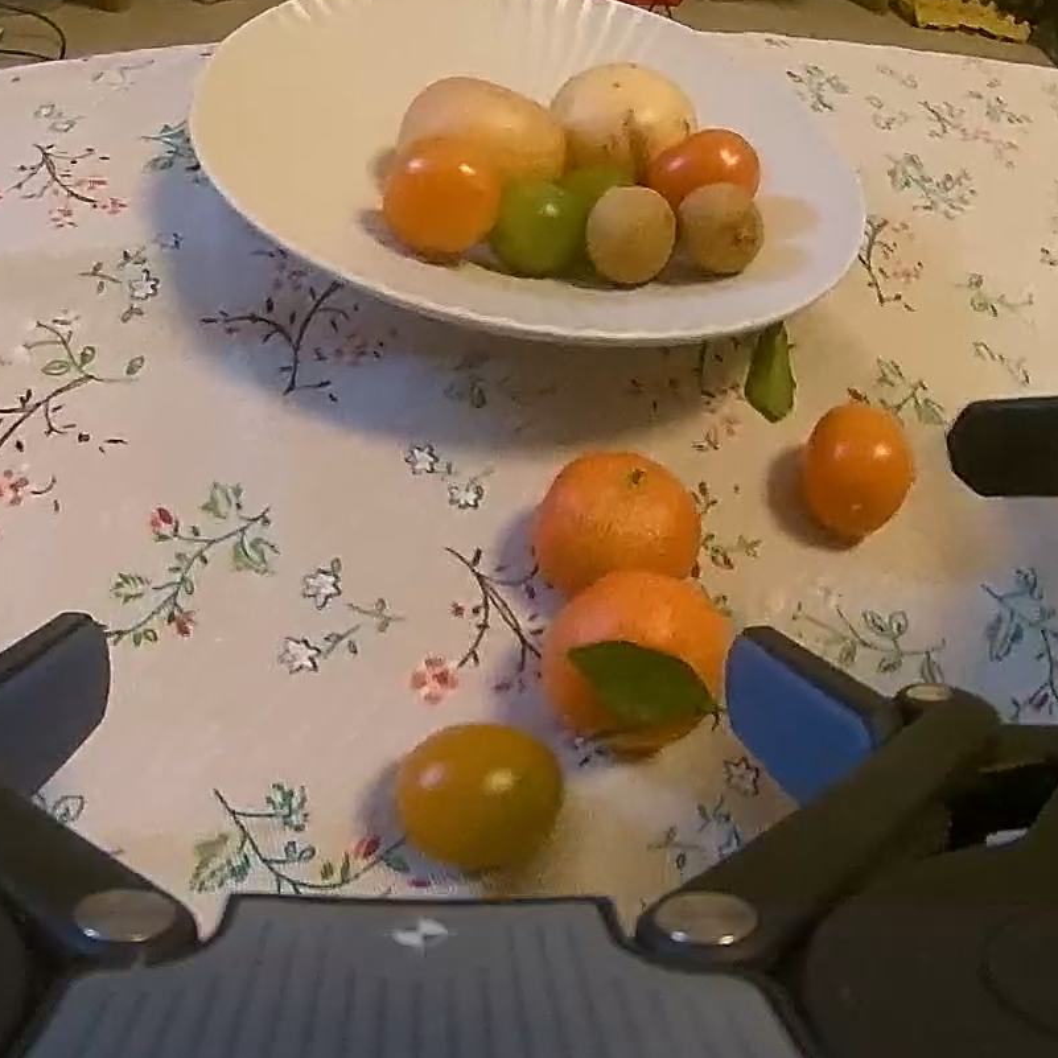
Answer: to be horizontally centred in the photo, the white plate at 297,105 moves right.
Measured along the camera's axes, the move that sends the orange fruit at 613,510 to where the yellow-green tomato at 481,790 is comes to 3.1 centimeters left, 4.6 centimeters down and 4.2 centimeters back.
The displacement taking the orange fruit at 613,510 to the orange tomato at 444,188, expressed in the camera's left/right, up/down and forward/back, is 3.5 centimeters left, 8.0 centimeters up and 4.7 centimeters forward.
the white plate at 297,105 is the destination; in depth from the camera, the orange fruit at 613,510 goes farther
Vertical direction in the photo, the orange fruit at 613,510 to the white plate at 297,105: up.
